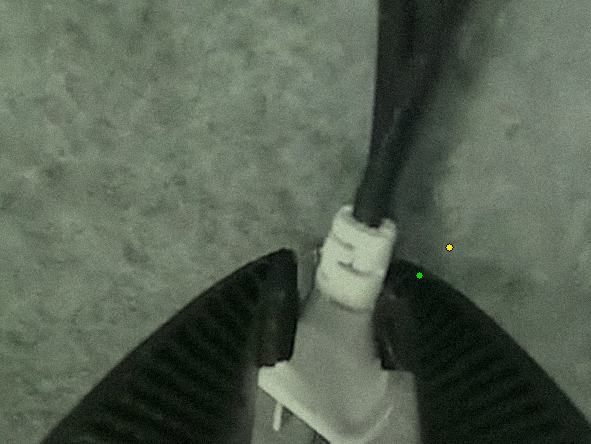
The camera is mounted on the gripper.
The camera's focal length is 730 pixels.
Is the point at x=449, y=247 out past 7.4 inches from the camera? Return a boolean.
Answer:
False
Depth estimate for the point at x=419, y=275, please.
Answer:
About 4.6 inches.
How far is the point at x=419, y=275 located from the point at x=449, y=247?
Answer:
About 0.3 inches.
